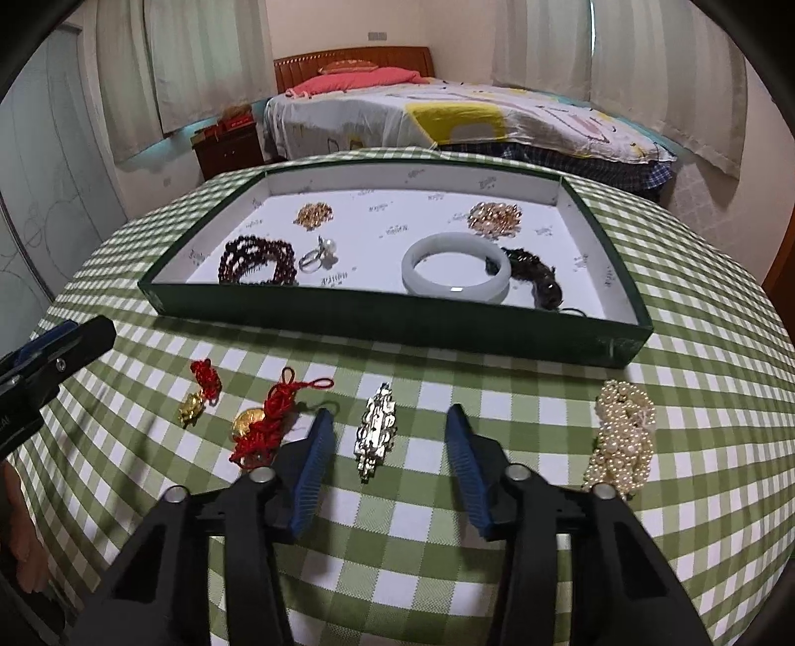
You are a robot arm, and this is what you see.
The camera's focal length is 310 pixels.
Rotate the picture 90 degrees anticlockwise: which edge, top or bottom, is the pearls now closer to?
(A) top
(B) bottom
Answer: A
If a flashlight at the pearls were aimed straight at the silver brooch, which way across the photo would its beam point, left or right?
(A) left
(B) right
Answer: A
